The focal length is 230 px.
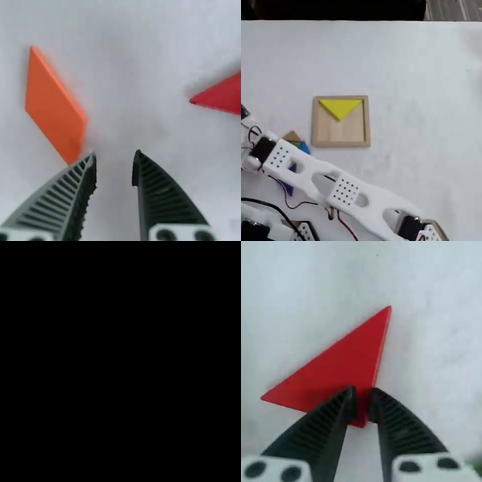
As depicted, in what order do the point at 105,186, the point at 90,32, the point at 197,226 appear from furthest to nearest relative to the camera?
the point at 105,186 > the point at 90,32 > the point at 197,226

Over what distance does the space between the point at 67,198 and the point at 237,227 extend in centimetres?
13.3

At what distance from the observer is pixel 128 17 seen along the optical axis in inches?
4.80

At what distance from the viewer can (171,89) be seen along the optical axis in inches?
5.28

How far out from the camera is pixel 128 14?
0.121 m

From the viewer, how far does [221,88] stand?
5.15 inches

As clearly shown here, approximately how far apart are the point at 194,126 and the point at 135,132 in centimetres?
3.6

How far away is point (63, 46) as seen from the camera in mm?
124

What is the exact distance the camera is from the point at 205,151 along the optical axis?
0.146 metres

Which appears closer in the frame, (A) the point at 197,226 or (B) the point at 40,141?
(A) the point at 197,226

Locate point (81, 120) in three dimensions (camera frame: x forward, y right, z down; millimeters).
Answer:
(133, -23, 0)

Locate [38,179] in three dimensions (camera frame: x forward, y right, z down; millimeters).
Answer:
(151, -55, 40)

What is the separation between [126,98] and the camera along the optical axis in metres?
0.135

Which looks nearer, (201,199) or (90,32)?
(90,32)

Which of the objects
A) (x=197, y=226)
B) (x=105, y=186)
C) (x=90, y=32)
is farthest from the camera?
(x=105, y=186)

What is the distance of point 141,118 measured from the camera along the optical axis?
0.139 metres

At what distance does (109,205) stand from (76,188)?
6.3cm

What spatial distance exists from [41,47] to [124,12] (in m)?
0.049

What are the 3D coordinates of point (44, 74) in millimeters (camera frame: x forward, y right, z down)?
(125, -43, -26)

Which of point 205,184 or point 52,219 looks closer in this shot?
point 52,219

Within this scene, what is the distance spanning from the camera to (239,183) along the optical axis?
6.03 inches

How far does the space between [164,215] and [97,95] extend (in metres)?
0.076

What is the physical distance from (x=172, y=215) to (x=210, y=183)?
0.079m
